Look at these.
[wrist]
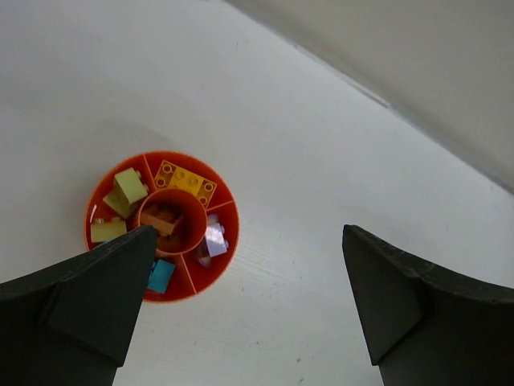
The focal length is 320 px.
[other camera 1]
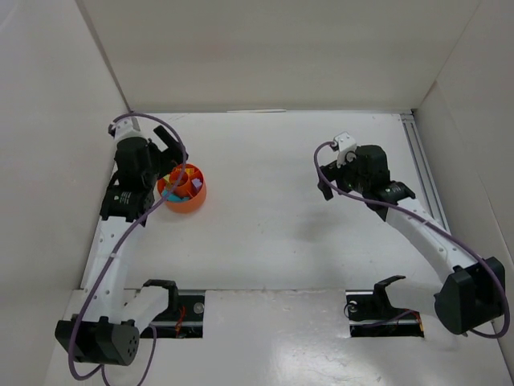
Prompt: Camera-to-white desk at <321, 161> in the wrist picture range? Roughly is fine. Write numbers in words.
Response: fifty-three centimetres

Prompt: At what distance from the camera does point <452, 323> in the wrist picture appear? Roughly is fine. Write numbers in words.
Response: seven centimetres

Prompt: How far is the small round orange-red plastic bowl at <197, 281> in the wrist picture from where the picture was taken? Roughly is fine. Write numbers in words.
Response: thirty-one centimetres

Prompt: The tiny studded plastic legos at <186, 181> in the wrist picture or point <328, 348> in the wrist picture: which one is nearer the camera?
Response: the tiny studded plastic legos at <186, 181> in the wrist picture

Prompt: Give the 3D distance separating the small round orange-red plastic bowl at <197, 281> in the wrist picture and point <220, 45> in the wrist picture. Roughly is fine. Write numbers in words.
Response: thirty-six centimetres

